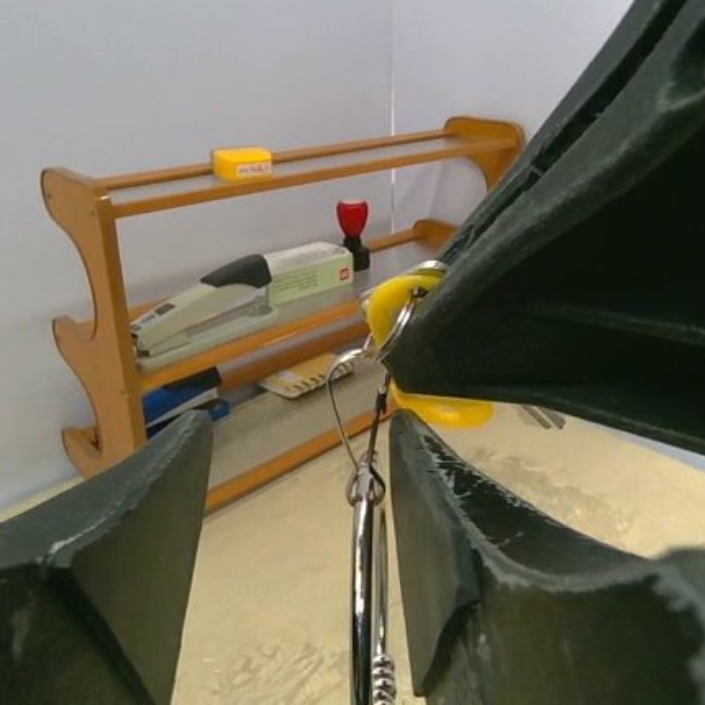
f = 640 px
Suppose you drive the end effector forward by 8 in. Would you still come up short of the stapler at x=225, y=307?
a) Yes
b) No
a)
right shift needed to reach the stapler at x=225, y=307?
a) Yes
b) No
b)
